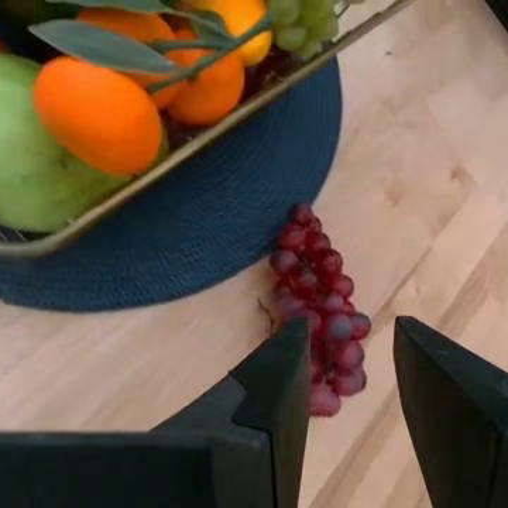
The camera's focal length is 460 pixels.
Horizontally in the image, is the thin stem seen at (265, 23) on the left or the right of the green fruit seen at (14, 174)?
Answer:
right
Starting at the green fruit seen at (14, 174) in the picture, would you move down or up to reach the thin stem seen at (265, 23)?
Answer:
up
